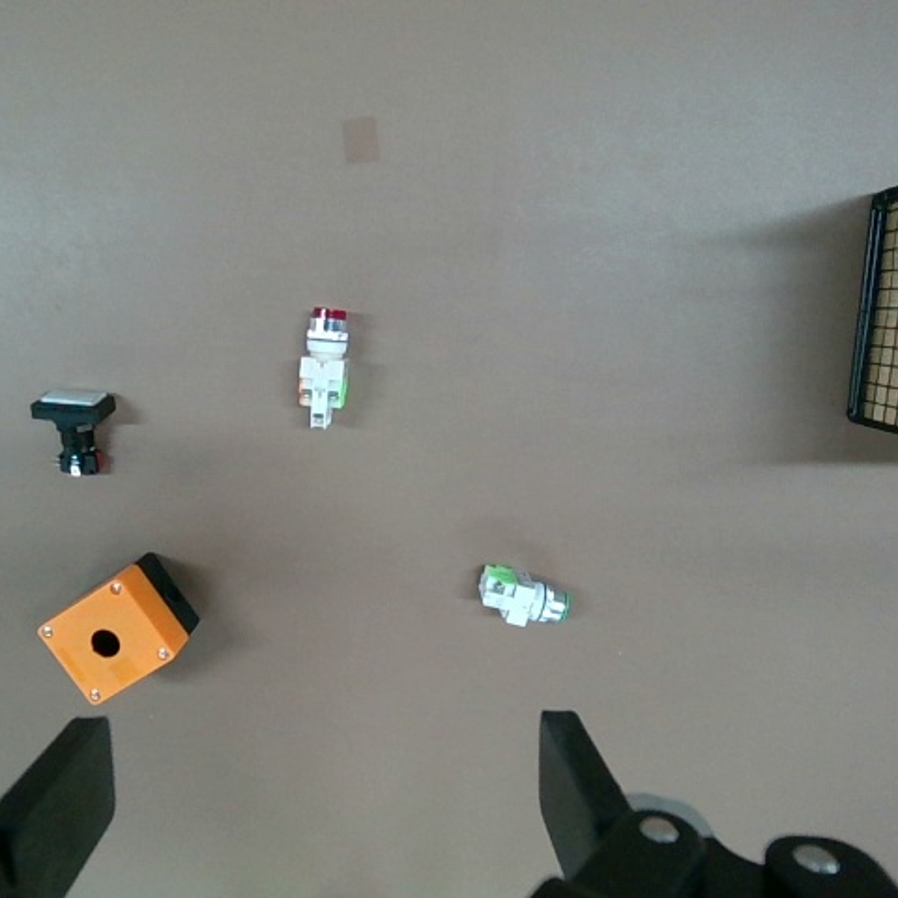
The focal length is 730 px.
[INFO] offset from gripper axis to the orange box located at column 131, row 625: left by 6.5 inches, down by 3.5 inches
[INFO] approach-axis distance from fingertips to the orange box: 13.6 inches
